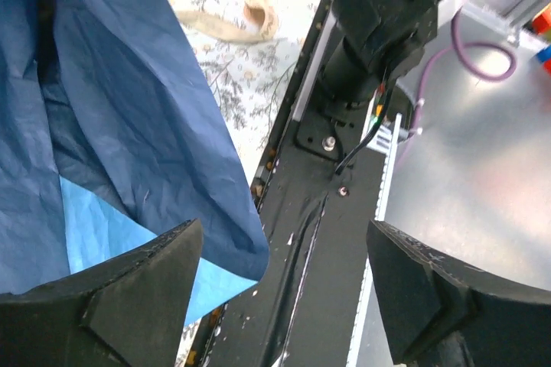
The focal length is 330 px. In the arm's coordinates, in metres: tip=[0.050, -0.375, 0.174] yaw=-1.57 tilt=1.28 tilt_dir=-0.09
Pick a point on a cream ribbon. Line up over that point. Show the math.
Cream ribbon: pixel (216, 27)
Where the gripper would land: (246, 261)
Gap right in the picture ≈ -0.039 m
Gap up in the picture ≈ 0.273 m
Picture right, in the arm's axes = (cos(yaw), sin(yaw)) = (cos(-1.57), sin(-1.57)) = (0.001, -1.000)
Picture up, in the arm's axes = (-sin(yaw), cos(yaw)) = (1.000, 0.001)
Move = gap right × picture right + gap up × picture up = -0.039 × (0.001, -1.000) + 0.273 × (1.000, 0.001) = (0.273, 0.039) m
Goal = tip + move = (0.050, -0.375) + (0.273, 0.039) = (0.323, -0.336) m
Distance to move = √(0.273² + 0.039²) = 0.276 m
Lined up before moving (within 0.02 m)? 0.276 ≥ 0.02, so no
